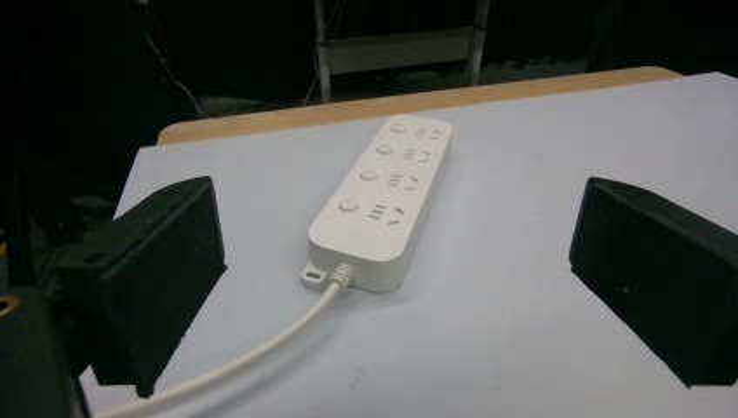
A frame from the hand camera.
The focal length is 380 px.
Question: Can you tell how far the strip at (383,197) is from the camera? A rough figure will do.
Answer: Roughly 0.3 meters from the viewpoint.

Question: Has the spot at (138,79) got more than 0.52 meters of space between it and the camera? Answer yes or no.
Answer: yes

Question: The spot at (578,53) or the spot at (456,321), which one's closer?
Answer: The spot at (456,321), it seems.

